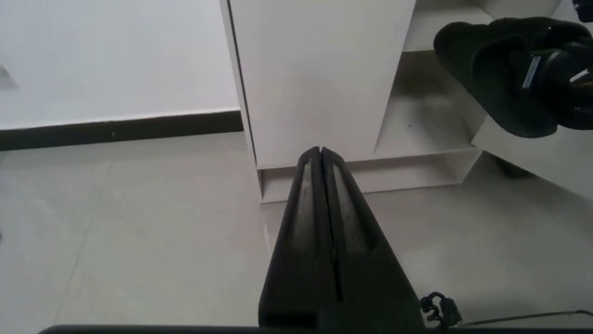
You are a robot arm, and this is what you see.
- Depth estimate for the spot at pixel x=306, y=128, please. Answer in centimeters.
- 47.2 cm.
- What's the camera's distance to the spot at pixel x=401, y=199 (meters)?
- Looks like 0.639 m.
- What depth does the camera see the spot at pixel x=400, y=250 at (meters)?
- Roughly 0.571 m.
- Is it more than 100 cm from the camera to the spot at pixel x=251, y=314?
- Nope
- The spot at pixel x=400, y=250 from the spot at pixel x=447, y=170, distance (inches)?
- 9.2 in or so.
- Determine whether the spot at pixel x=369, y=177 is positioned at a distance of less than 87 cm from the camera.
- Yep
